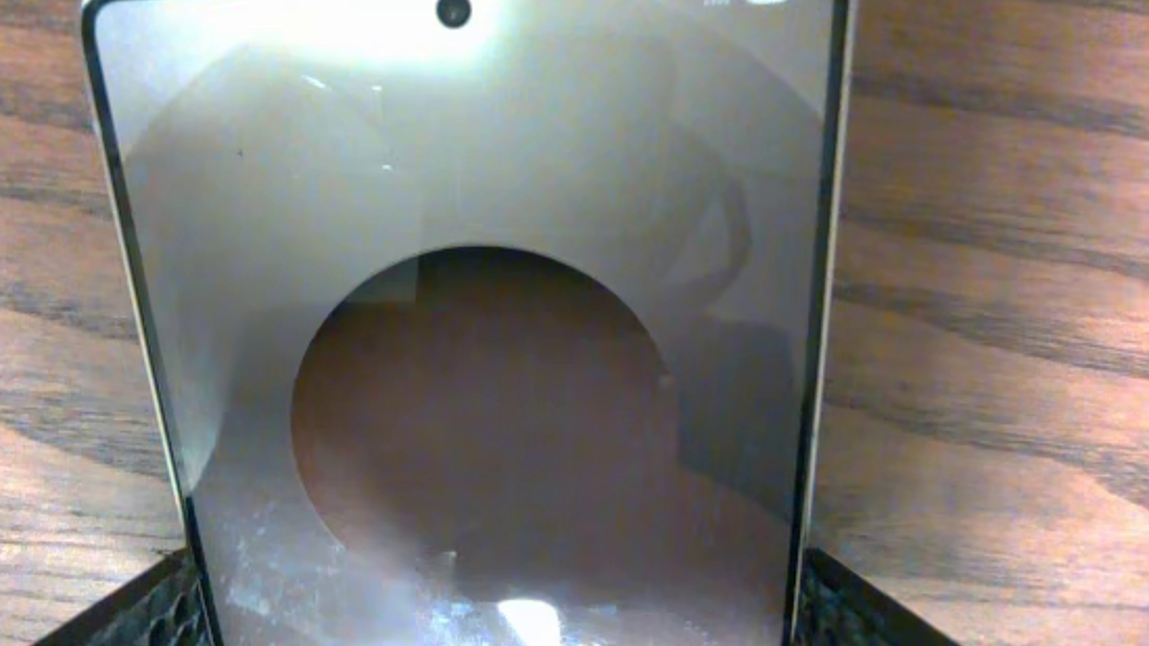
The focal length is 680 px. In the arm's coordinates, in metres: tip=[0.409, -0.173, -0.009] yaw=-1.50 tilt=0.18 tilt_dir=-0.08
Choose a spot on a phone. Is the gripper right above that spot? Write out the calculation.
Phone: at (475, 182)
Where the gripper would land: (481, 594)
Offset right in the image ≈ -0.001 m
Offset up in the image ≈ 0.057 m
Image right, in the arm's axes = (cos(yaw), sin(yaw)) = (cos(-1.50), sin(-1.50)) = (0.071, -0.997)
Image up, in the arm's axes = (-sin(yaw), cos(yaw)) = (0.997, 0.071)
Move = offset right × image right + offset up × image up = -0.001 × (0.071, -0.997) + 0.057 × (0.997, 0.071) = (0.057, 0.005) m
New position = tip + move = (0.409, -0.173) + (0.057, 0.005) = (0.466, -0.168) m
Distance to move = √(0.057² + 0.005²) = 0.057 m
Lined up (within 0.02 m)? 0.057 ≥ 0.02, so no
